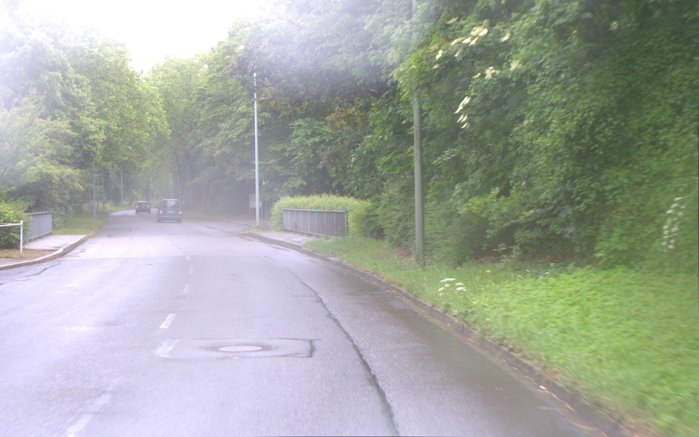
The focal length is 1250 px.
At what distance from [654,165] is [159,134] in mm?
63486

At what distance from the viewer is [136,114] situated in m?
75.0

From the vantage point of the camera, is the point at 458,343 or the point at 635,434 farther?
the point at 458,343

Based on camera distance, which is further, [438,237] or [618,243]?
[438,237]

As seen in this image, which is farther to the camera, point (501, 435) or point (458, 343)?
point (458, 343)

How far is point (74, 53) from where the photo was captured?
215 feet

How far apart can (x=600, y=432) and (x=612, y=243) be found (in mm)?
8737

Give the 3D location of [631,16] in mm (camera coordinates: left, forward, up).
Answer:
(-3911, 17192, 2709)

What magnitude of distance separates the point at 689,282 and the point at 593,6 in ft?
12.5

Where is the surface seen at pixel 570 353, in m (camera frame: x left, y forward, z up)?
(-1.87, 10.43, -1.16)

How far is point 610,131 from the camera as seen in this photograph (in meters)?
16.4

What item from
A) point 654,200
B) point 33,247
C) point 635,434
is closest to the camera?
point 635,434

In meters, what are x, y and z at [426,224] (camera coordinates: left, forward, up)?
(-1.77, 27.61, -0.22)

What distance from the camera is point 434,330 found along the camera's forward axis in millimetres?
14910

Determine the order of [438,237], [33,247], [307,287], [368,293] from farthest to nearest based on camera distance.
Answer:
[33,247]
[438,237]
[307,287]
[368,293]

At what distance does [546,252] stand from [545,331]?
978cm

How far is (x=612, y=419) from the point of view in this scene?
8.33 metres

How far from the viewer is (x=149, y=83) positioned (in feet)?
249

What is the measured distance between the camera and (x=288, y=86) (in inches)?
1527

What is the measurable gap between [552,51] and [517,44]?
0.84 meters

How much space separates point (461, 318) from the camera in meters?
14.4

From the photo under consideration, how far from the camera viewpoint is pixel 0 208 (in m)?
34.9

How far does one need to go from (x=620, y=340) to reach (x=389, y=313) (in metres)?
6.55
